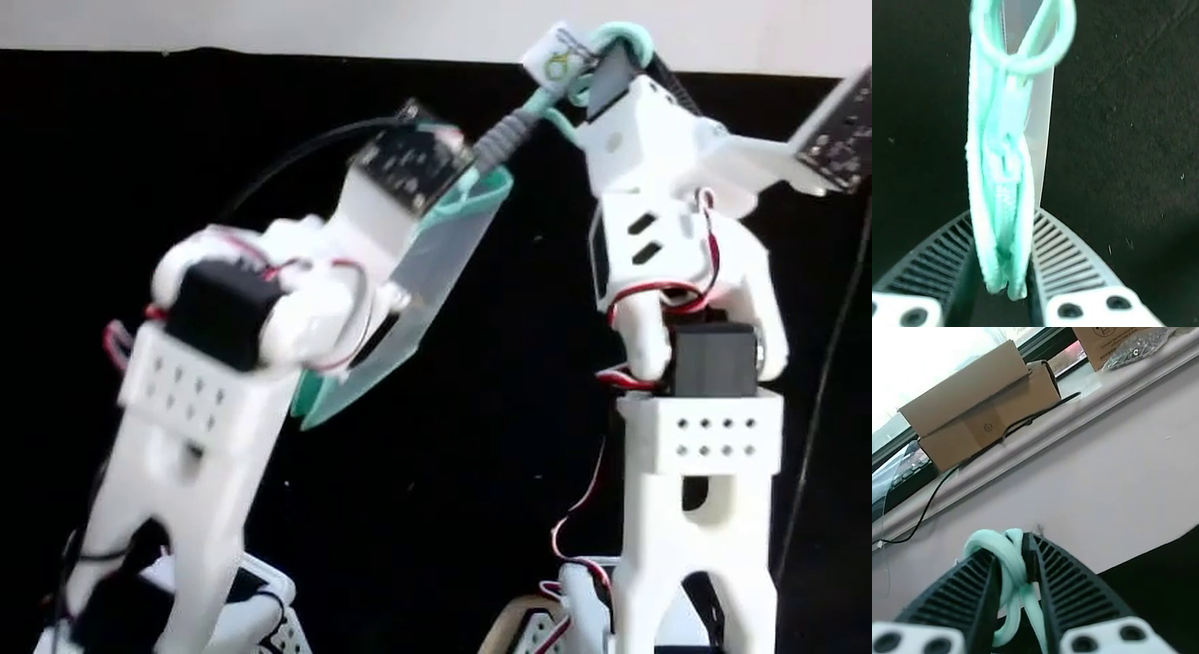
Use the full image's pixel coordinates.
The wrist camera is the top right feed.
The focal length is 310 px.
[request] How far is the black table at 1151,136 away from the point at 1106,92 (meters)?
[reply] approximately 0.058 m
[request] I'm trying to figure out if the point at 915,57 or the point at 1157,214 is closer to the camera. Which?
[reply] the point at 1157,214
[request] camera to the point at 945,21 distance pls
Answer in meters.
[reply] approximately 0.326 m
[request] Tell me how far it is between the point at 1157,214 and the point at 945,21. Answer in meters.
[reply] approximately 0.289 m
